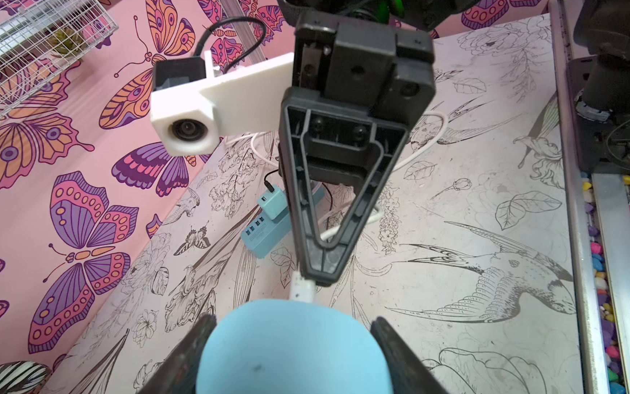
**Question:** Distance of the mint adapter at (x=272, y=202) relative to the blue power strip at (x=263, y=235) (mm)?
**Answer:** 59 mm

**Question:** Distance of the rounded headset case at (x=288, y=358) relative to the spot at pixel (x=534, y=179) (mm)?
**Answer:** 378 mm

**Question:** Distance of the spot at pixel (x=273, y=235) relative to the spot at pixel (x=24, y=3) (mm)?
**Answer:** 543 mm

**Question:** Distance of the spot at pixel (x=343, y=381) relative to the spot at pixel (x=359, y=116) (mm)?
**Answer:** 99 mm

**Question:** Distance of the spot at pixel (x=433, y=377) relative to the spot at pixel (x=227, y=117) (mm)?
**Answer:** 141 mm

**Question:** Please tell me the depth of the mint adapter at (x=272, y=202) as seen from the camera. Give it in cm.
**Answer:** 36.9 cm

